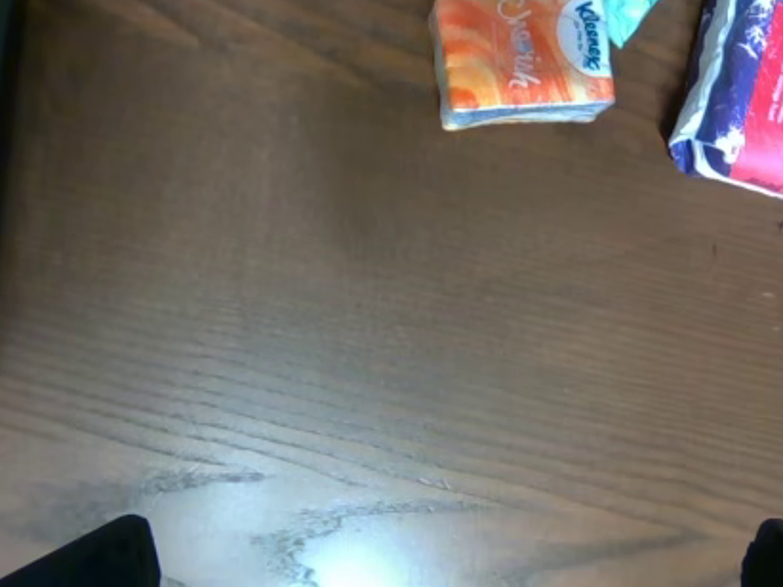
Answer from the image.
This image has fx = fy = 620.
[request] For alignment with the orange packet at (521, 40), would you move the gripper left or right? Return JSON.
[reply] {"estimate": "right"}
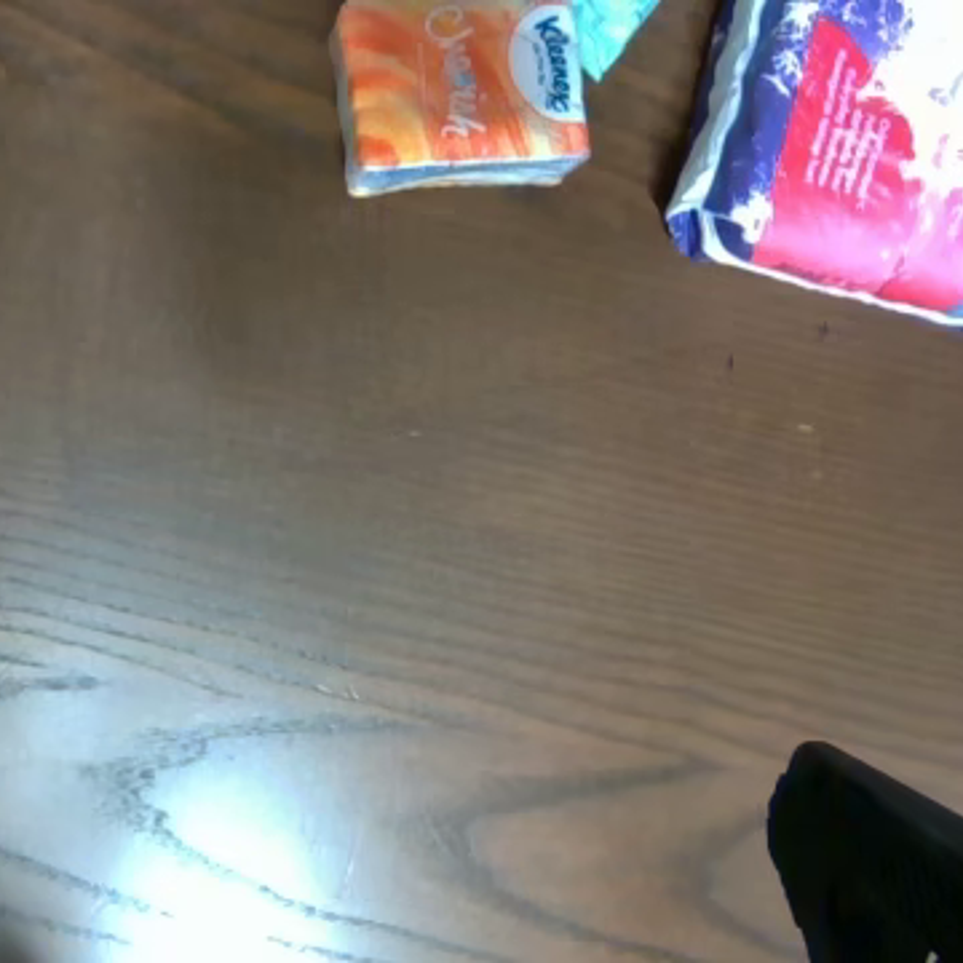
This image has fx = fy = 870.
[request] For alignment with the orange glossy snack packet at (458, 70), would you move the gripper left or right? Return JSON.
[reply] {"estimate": "right"}
